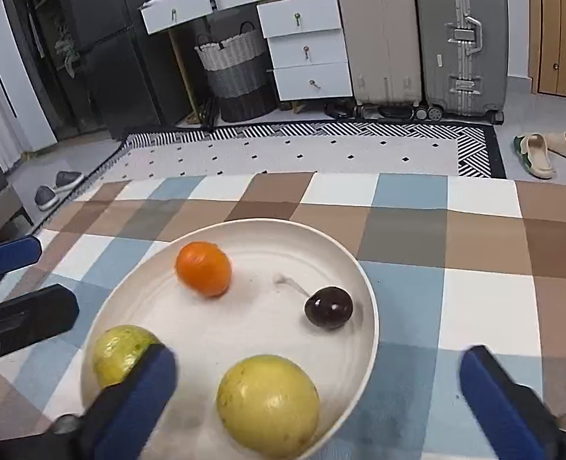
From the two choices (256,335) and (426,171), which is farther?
(426,171)

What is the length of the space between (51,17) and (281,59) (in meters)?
1.73

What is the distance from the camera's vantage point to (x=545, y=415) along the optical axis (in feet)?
0.20

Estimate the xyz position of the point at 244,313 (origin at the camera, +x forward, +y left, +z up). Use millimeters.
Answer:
(239, 26, -56)

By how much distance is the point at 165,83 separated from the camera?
180.6cm

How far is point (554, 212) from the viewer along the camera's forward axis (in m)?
0.24

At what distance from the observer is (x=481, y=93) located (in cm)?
118.3

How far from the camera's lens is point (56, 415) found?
20.6 cm

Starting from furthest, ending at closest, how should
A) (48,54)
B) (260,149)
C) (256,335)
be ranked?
(48,54) > (260,149) > (256,335)

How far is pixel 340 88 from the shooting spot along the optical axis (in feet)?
4.80

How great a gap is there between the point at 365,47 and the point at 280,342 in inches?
54.38

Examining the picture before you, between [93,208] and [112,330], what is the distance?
30.5cm

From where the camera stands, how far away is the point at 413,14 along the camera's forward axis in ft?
3.67

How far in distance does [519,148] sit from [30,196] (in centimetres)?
265.2

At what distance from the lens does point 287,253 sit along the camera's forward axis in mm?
263

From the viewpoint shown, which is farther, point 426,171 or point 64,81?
point 64,81

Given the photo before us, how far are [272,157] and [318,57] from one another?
1.609ft

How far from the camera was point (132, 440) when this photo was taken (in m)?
0.08

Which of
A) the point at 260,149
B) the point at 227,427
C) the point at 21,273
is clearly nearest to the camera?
the point at 227,427

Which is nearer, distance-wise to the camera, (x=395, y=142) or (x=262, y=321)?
(x=262, y=321)

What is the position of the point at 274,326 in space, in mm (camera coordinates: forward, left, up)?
(225, 6, -62)

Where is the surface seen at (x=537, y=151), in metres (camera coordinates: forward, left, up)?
(0.985, -0.856, 0.287)

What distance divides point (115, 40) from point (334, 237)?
6.427 ft
